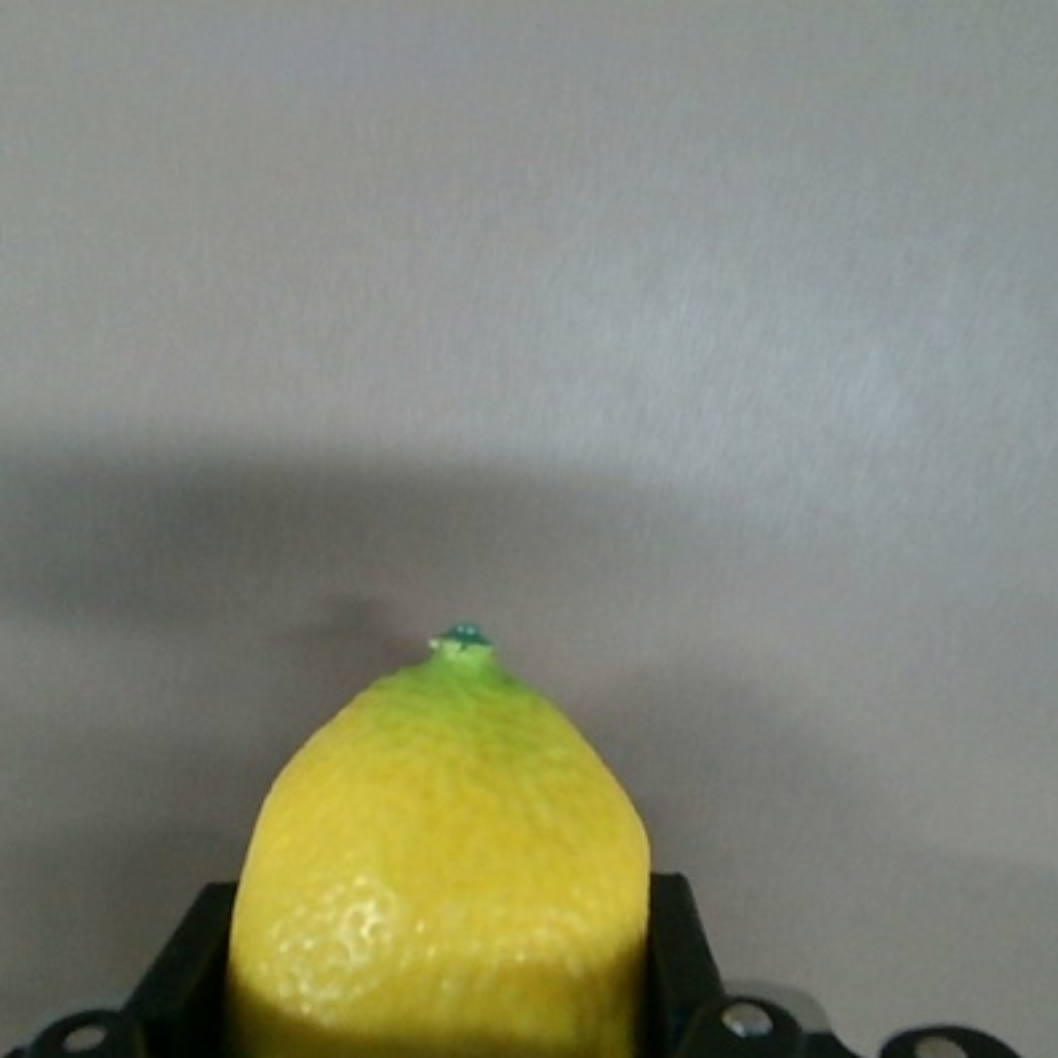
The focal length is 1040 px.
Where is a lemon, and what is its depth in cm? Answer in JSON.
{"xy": [443, 902], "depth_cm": 12.2}
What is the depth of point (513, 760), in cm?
13.6
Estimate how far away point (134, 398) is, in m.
0.196
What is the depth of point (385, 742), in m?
0.138
